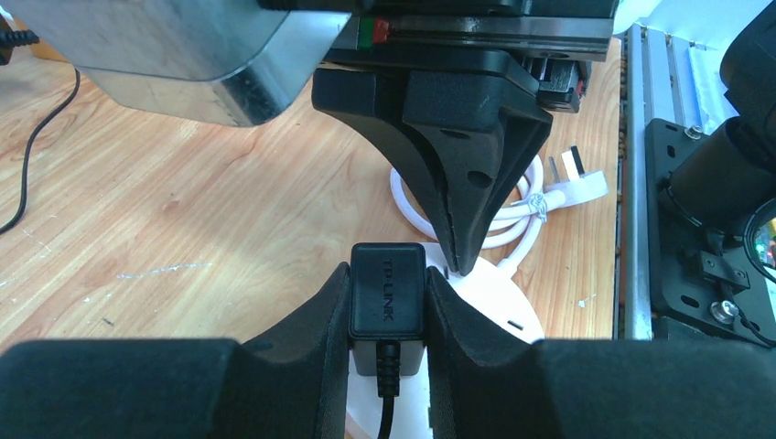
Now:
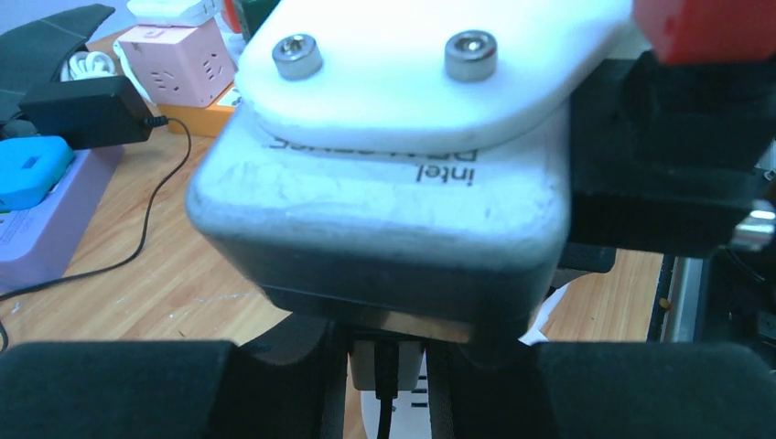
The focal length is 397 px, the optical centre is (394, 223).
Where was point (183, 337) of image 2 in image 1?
[111, 325]
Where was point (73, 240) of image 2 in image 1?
out of view
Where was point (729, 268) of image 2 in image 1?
[672, 215]
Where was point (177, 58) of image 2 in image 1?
out of view
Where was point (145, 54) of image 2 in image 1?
out of view
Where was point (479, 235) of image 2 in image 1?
out of view
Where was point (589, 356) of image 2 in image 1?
on the gripper
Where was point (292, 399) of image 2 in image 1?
on the gripper
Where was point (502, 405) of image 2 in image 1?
on the gripper
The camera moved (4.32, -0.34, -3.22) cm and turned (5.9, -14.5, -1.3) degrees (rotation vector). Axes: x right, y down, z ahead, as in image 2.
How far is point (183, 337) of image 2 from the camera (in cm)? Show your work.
In image 1: (111, 325)
Lens distortion: small
Without the rotation = (111, 325) rotated by (-5.9, 14.5, 1.3) degrees = (234, 349)
Shift in x = 234 - 183 = 51 px
Pixels from centre = 234 - 394 = -160 px
Depth = (focal length * move right - pixels from centre * move ahead) / shift = (397 * 4.32 - (-160) * (-3.22)) / 51 = (1715.04 - 515.2) / 51 = 1199.84 / 51 = 23.5 cm
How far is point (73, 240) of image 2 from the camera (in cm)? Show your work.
In image 1: out of view, so can't triangulate
Depth: about 28.5 cm
